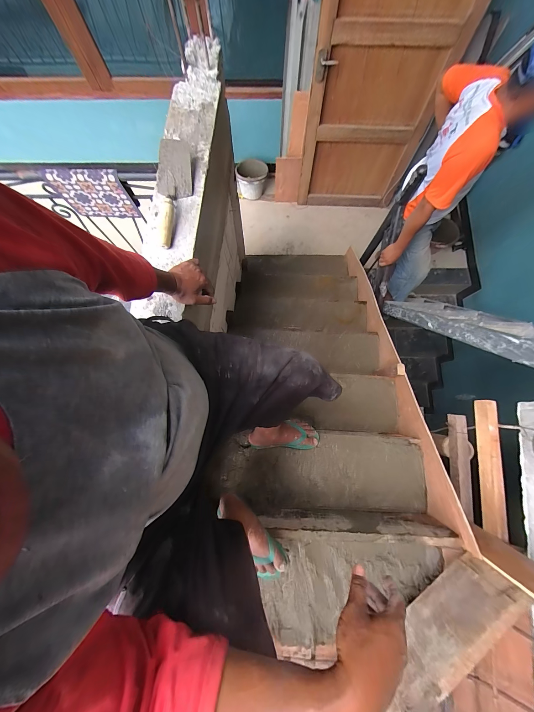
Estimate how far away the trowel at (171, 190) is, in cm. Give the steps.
Endpoints: (169, 138), (169, 248)
Real size ≈ 29.8 cm
Size in pixels = 248 - 138 = 110 px
Focal length ≈ 260 px
Distance = focal length * real size / size in pixels = 260 * 29.8 / 110 = 70.4 cm
